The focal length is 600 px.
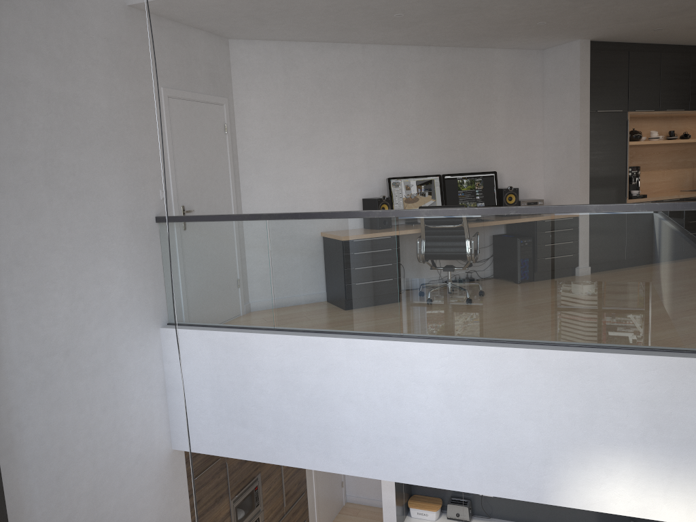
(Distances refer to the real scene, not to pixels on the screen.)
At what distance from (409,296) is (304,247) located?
2.80 ft

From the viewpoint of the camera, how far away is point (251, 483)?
20.5ft

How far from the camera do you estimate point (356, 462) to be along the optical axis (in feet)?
14.5

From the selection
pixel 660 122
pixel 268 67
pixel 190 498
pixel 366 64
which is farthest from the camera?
pixel 660 122

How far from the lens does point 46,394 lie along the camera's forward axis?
12.7 feet

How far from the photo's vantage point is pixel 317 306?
447cm

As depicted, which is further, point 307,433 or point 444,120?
point 444,120

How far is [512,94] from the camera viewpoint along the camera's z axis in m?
7.20

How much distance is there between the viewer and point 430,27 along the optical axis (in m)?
5.80

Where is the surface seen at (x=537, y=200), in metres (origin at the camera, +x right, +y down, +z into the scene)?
(2.24, -0.71, 7.10)

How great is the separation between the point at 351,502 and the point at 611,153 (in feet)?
19.3

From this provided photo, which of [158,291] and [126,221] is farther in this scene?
[158,291]

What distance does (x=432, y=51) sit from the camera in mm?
6711

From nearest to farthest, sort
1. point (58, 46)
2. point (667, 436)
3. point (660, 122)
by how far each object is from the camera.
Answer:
point (667, 436)
point (58, 46)
point (660, 122)

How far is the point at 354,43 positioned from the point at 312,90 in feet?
2.26

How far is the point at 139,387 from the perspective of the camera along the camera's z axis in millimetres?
4691

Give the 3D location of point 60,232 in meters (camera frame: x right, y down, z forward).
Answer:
(-1.90, -0.19, 3.98)

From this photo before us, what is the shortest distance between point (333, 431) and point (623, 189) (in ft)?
16.2

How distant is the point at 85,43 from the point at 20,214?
1.32 metres

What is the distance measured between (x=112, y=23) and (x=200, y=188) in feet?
5.02

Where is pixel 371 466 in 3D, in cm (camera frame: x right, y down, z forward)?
(17, 150, 439)

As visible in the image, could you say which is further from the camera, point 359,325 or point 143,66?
point 143,66

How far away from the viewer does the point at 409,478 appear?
4291 mm
